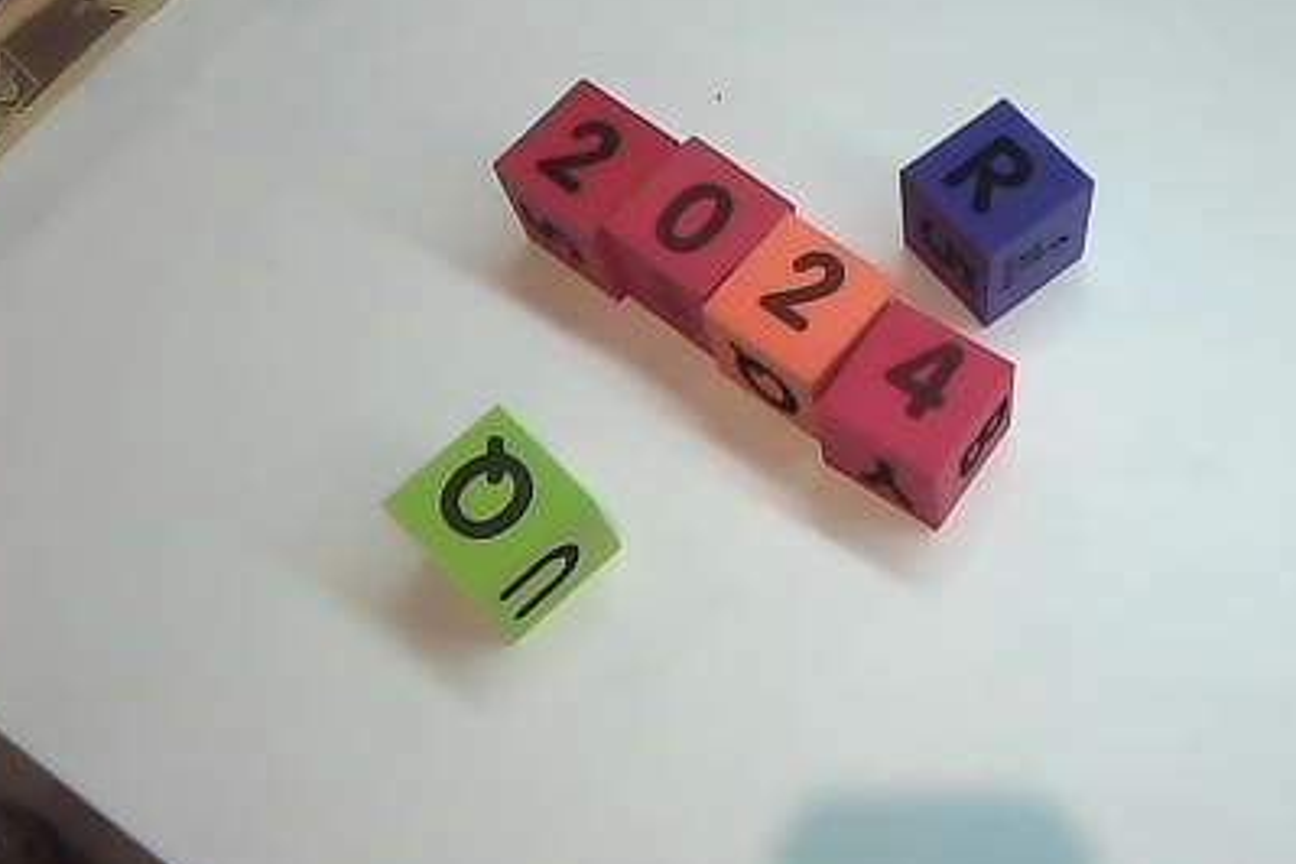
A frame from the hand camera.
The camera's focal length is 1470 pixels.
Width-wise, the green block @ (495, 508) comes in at 6.4 centimeters.
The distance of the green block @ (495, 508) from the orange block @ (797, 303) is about 12.5 centimeters.
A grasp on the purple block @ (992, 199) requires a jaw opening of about 6.7 centimeters.
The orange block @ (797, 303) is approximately 5.0 centimeters in width.
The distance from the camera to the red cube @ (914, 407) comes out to 49.8 centimeters.
